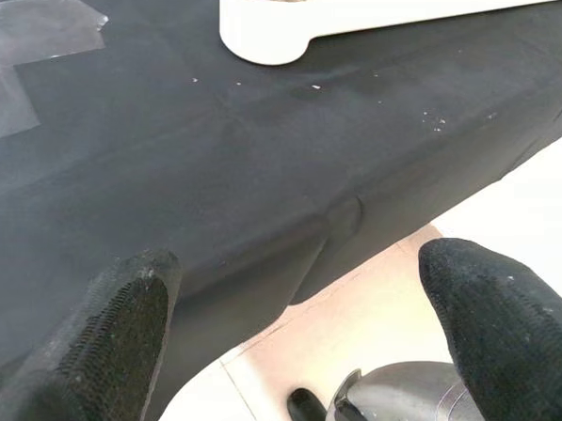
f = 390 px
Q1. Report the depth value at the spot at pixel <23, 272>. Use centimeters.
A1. 14.8 cm

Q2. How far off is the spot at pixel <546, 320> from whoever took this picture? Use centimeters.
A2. 6.4 cm

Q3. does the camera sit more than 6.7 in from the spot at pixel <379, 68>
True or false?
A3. true

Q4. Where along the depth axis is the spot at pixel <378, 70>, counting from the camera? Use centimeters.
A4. 26.3 cm

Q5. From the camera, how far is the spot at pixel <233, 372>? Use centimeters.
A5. 79.9 cm

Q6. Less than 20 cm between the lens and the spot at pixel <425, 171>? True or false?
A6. false

